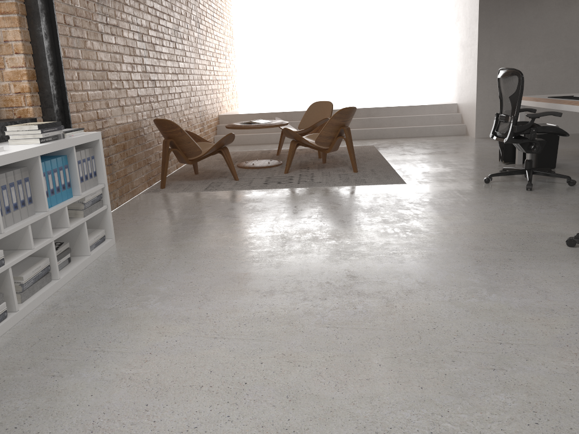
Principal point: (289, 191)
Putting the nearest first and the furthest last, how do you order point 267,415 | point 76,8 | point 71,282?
1. point 267,415
2. point 71,282
3. point 76,8

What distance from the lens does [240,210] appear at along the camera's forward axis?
4324mm

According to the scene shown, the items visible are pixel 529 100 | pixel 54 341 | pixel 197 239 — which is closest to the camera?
pixel 54 341

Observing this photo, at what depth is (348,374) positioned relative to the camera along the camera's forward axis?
1.85 metres

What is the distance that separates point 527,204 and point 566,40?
5.12 metres

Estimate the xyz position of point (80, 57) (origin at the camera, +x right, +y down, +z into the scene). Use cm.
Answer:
(-168, -107, 401)

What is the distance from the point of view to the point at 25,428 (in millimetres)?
1642

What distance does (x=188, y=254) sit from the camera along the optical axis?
327 cm

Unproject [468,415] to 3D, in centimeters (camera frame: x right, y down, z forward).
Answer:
(57, 71, 160)

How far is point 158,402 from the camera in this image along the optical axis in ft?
5.71

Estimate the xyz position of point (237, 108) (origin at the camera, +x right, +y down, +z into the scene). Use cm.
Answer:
(-121, -196, 1176)

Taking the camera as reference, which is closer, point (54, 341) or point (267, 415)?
point (267, 415)

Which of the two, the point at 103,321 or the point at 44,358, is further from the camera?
the point at 103,321

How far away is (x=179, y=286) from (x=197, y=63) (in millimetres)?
5869

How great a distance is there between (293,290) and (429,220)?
1.54 meters

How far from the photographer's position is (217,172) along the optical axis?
6236 mm

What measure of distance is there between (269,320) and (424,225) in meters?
1.73

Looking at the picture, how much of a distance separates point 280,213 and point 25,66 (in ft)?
6.95

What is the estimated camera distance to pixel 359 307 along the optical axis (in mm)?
2379

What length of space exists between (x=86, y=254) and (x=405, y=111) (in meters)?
7.25

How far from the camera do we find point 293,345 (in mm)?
2070

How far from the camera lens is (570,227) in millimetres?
3399

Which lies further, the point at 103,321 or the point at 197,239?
the point at 197,239
